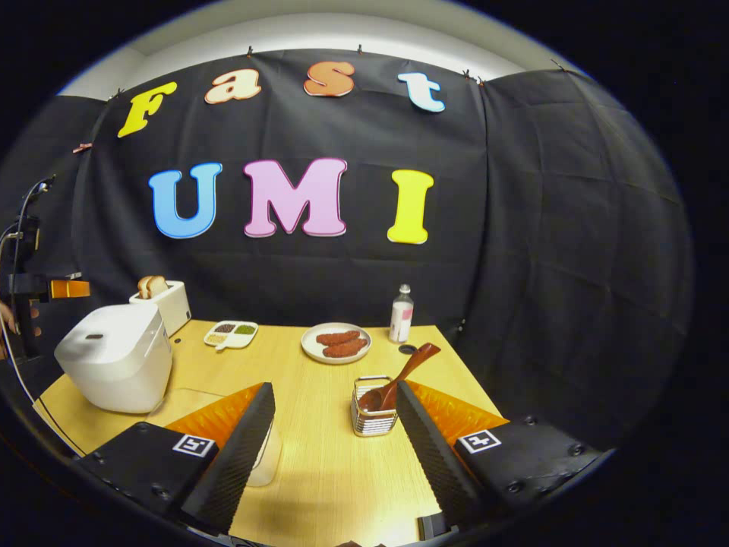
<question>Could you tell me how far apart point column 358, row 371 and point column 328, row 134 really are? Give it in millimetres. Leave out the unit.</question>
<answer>895</answer>
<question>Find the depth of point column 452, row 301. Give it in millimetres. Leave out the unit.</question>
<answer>1050</answer>
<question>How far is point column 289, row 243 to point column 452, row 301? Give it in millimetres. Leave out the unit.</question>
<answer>749</answer>
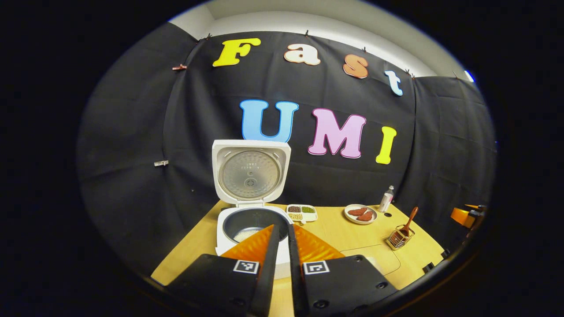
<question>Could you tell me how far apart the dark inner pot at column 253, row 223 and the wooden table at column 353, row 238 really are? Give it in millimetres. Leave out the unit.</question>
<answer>439</answer>
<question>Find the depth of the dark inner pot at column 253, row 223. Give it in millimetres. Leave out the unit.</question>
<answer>472</answer>
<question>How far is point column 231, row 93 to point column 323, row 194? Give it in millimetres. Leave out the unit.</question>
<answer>924</answer>
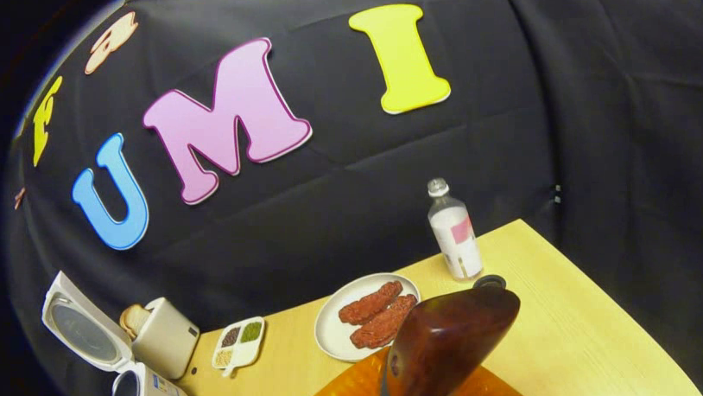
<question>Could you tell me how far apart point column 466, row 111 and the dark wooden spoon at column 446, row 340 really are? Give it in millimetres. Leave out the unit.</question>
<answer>659</answer>
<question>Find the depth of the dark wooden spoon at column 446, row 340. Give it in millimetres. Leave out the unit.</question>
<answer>56</answer>
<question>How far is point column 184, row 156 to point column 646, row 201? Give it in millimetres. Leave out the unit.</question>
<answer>1116</answer>
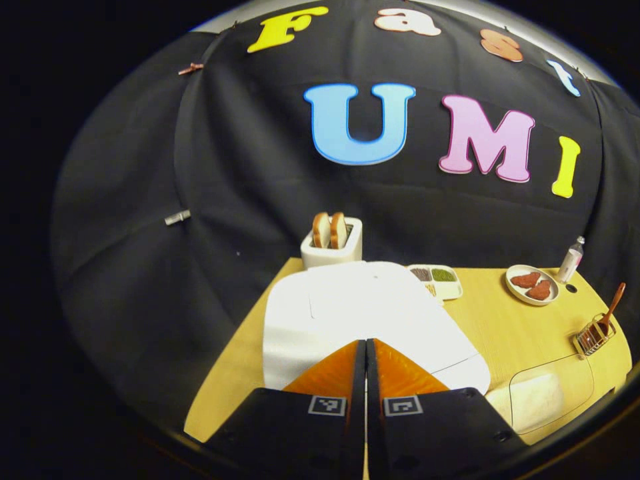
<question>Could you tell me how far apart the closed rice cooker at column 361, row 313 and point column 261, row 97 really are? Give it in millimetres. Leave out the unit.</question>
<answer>763</answer>
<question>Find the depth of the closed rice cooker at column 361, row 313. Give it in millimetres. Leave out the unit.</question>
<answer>259</answer>
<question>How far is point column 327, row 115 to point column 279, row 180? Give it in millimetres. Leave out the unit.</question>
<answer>281</answer>
